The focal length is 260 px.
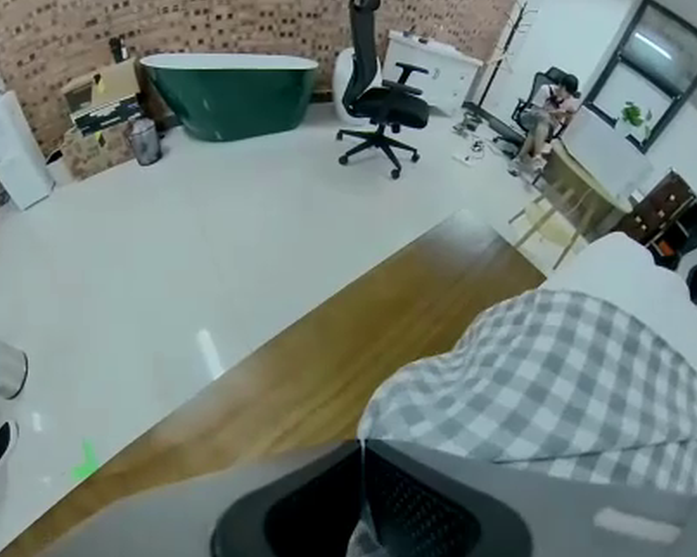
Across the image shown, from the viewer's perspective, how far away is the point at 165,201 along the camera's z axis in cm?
141.8

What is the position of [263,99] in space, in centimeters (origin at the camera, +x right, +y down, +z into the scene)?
(-61.6, -131.9, 172.6)

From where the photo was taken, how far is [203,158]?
1.705 m

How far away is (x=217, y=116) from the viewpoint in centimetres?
166.1

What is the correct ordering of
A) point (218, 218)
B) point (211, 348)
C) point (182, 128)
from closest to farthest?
1. point (211, 348)
2. point (218, 218)
3. point (182, 128)

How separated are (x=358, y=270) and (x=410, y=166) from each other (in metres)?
1.200

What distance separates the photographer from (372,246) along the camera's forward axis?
4.743 ft

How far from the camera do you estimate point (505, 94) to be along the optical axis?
2943mm

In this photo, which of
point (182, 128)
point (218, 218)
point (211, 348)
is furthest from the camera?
point (182, 128)

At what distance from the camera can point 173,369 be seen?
0.901 m

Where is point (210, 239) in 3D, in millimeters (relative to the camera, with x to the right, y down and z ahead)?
(-723, -217, 1304)

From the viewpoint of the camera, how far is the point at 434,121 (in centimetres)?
275.9

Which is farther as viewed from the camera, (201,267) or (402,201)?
(402,201)

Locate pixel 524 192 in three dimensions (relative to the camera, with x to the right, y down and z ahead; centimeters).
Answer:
(172.5, -89.7, 228.0)

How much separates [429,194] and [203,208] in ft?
4.917

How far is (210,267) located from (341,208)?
0.820 metres

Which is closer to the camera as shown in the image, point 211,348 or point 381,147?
point 211,348

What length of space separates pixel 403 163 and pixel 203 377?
2.003 meters

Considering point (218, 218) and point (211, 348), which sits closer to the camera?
point (211, 348)

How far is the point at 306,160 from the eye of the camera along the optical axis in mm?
1848

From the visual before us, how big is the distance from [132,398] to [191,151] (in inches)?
67.71

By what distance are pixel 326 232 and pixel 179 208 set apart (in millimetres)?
886

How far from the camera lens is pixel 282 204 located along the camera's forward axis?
1.533 m
